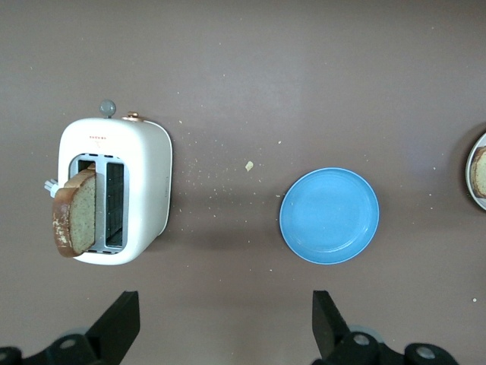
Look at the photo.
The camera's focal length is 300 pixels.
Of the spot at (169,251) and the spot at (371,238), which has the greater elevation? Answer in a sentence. The one that's higher is the spot at (371,238).
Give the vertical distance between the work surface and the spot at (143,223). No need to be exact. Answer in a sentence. The spot at (143,223) is 0.15 metres above the work surface.
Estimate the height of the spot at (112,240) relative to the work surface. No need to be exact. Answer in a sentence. The spot at (112,240) is 0.14 metres above the work surface.
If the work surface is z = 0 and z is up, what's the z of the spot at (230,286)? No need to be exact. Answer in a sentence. The spot at (230,286) is 0.00 metres above the work surface.
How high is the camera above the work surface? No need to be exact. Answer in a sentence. The lens's height over the work surface is 0.58 metres.
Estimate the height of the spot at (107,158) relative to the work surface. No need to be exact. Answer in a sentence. The spot at (107,158) is 0.16 metres above the work surface.
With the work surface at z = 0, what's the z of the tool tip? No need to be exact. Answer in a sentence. To bring its tips level with the work surface, the hand must descend 0.43 metres.
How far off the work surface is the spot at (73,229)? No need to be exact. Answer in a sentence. Relative to the work surface, the height of the spot at (73,229) is 0.22 metres.
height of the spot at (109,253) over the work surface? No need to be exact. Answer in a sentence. Measured up from the work surface, the spot at (109,253) is at 0.16 metres.
